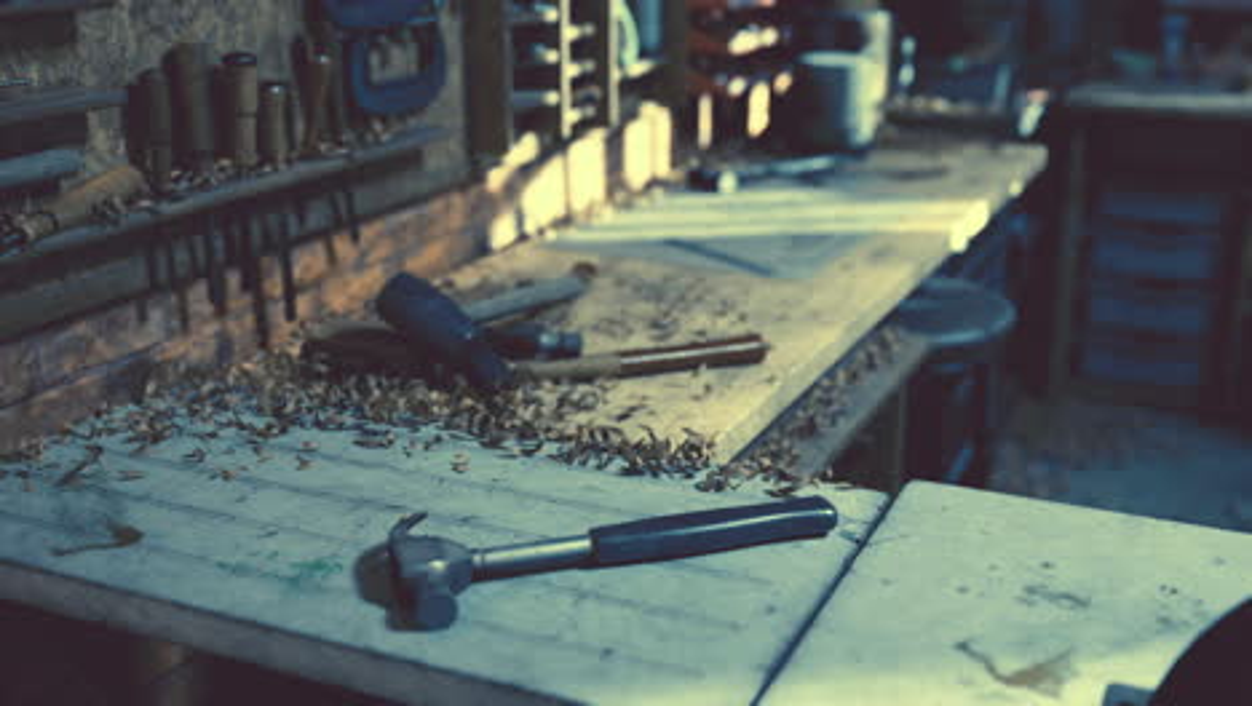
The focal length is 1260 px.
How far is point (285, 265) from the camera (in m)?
2.35
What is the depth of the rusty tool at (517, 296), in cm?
249.2
